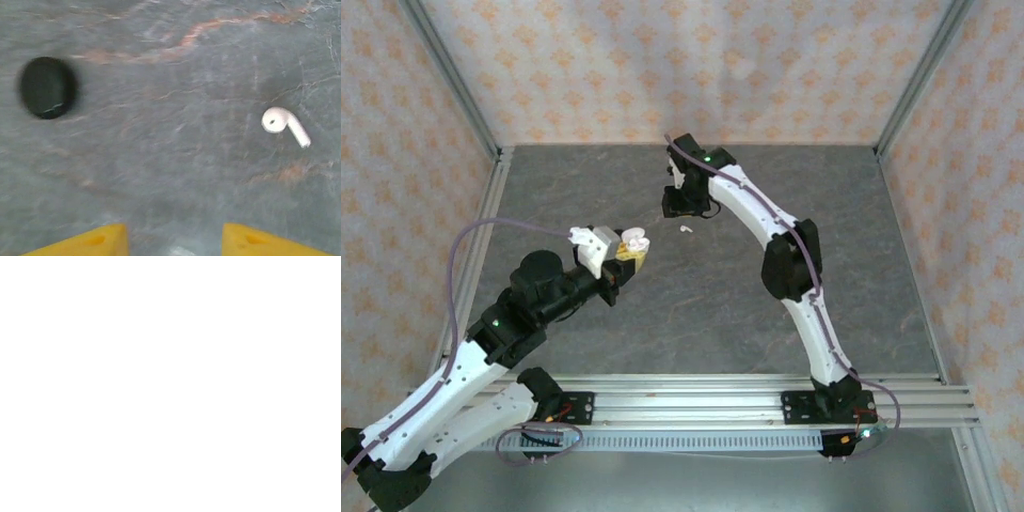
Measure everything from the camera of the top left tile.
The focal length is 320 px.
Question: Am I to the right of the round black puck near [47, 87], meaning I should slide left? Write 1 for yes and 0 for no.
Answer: 1

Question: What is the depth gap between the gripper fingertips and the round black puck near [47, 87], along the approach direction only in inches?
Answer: 6.2 inches

